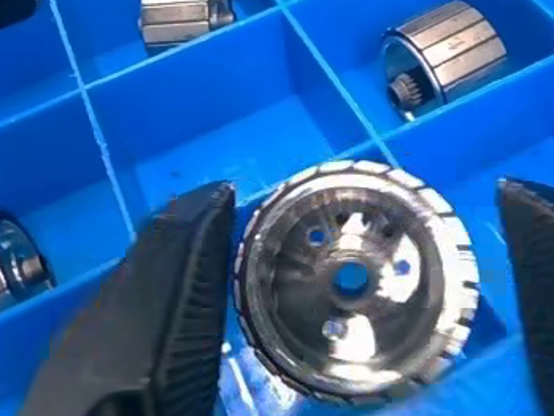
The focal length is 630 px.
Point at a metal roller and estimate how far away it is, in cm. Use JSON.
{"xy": [357, 277], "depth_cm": 10.3}
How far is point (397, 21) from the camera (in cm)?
19.0
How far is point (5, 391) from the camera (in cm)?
14.1
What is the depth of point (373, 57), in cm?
19.7
